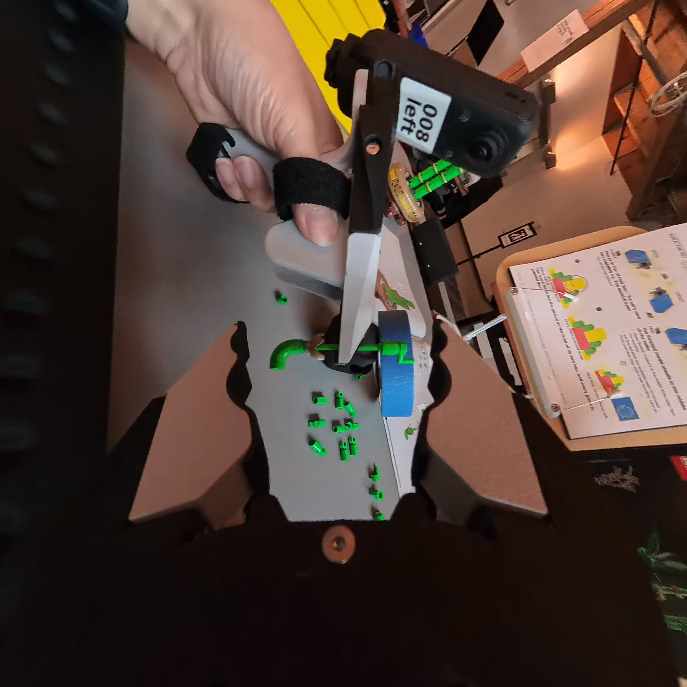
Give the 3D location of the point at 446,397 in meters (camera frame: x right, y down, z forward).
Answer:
(0.031, 0.016, 0.086)

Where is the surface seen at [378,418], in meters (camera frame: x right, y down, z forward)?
(0.035, 0.076, 0.292)

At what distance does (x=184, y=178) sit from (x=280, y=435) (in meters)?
0.179

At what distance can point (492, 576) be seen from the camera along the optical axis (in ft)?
0.151

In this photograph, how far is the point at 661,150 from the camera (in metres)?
3.879

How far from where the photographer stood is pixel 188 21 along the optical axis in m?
0.131

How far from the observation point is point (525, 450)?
2.77 inches

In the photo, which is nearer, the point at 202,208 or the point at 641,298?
the point at 202,208

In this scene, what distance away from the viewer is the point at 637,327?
42.7 cm

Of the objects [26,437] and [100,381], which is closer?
[26,437]

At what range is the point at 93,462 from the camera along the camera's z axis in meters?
0.099

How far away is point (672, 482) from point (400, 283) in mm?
385

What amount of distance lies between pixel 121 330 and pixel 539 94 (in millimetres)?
7028

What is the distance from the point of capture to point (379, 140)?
0.419 feet

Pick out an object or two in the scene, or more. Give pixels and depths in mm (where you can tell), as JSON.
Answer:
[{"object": "instruction sheet", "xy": [602, 334], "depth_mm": 438}, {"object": "stem", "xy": [369, 349]}, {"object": "curved green elbow", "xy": [284, 353], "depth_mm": 150}]

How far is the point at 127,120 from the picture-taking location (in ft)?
0.549

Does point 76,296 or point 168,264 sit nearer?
point 76,296

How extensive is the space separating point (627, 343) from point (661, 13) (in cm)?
624.3
